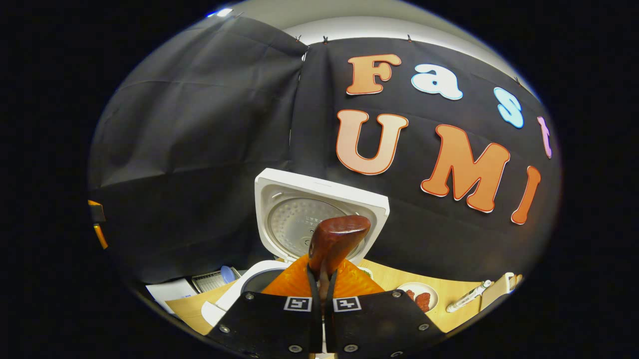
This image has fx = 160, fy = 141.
How do pixel <231, 182> and pixel <311, 162> compare, which is closer to the camera? Reply in plain English.
Between pixel <231, 182> and pixel <311, 162>, the lens is nearest to pixel <231, 182>.
How far does the camera sit from pixel <279, 152>? Reply in plain English.
The depth of pixel <279, 152> is 83.9 centimeters.
Give the 3D distance separating pixel <242, 278> and pixel <327, 170>. Reply in plain English.
The vector from pixel <242, 278> to pixel <327, 170> has a length of 67.8 centimeters.
From the camera's point of view, which is nearer: pixel <242, 278> or pixel <242, 250>? Reply in plain English.
Of pixel <242, 278> and pixel <242, 250>, the lower depth value goes to pixel <242, 278>.
Give me the depth of pixel <278, 282>. Reply in plain English.
Pixel <278, 282> appears at a camera distance of 8.0 centimeters.
Could you tell me how far apart pixel <279, 152> and pixel <278, 282> really are? Reply in plain English.
A straight line from pixel <279, 152> to pixel <278, 282> would be 82.7 centimeters long.
